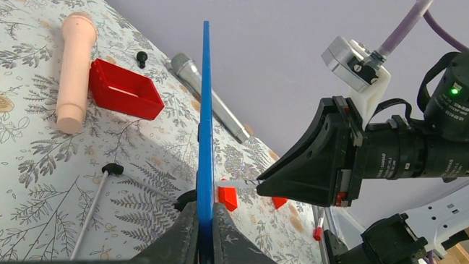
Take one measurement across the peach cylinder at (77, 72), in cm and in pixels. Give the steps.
Real span ~ 3.3 cm
Edges: (60, 71), (88, 73)
Span in the image = sqrt((88 - 60)**2 + (73 - 71)**2) = 28 px
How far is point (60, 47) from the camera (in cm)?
44.5
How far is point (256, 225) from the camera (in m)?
0.50
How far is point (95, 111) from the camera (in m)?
0.41
